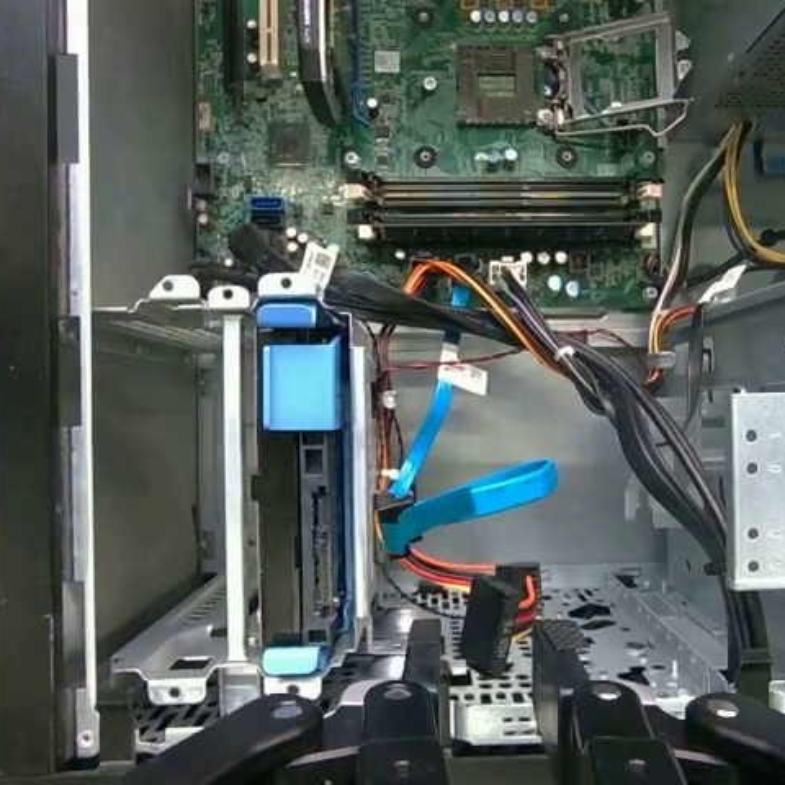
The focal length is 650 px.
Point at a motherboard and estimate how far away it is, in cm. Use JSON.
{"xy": [468, 115], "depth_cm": 34.1}
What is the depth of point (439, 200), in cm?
33.1
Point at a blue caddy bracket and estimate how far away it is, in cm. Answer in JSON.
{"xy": [293, 383], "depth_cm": 19.8}
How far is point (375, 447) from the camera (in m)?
0.261
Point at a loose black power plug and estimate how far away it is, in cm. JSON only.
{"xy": [486, 607], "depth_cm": 17.9}
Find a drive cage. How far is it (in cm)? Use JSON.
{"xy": [175, 638], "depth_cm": 22.7}
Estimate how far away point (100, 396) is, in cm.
24.0
